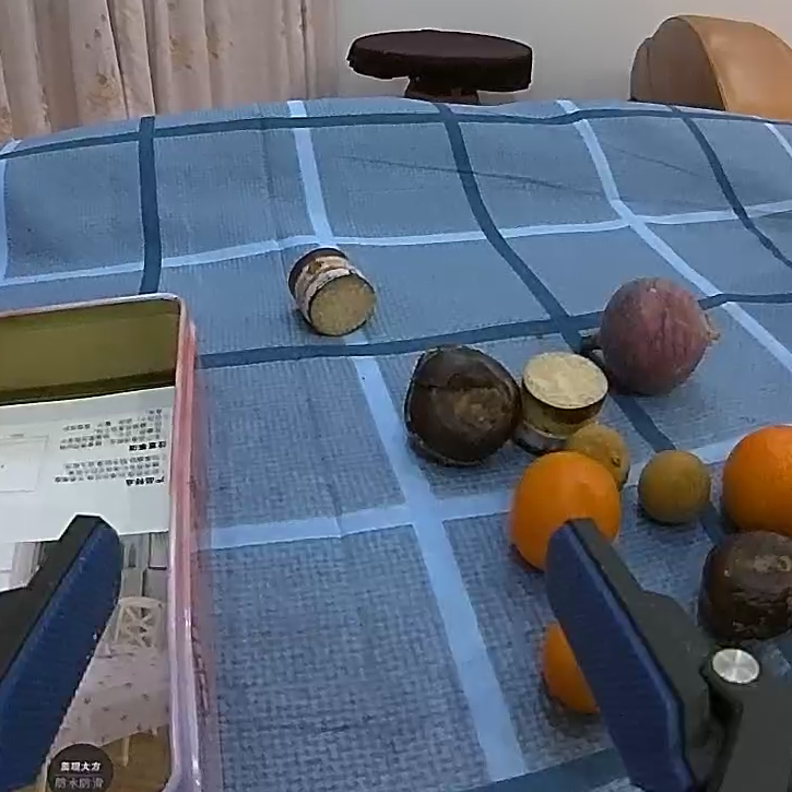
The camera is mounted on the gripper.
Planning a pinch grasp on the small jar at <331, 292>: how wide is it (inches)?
1.7
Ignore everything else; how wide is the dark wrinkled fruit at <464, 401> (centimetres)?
4.1
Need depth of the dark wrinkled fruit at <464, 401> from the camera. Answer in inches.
9.3
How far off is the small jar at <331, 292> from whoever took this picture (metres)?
0.309
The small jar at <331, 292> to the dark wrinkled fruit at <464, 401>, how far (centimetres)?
9.7
